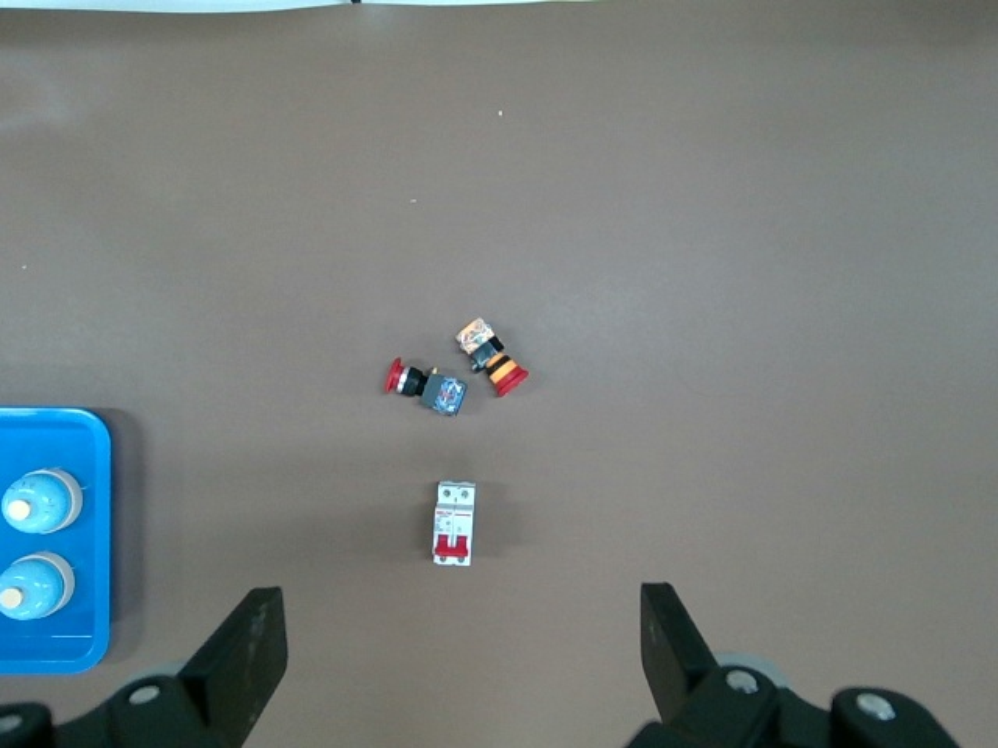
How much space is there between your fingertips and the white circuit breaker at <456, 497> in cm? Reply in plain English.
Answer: The distance separating the white circuit breaker at <456, 497> from the fingertips is 42.2 cm.
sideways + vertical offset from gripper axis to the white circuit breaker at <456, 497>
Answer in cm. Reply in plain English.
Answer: To center the white circuit breaker at <456, 497> on the tool axis, the gripper moves 3.0 cm left and 10.5 cm down.
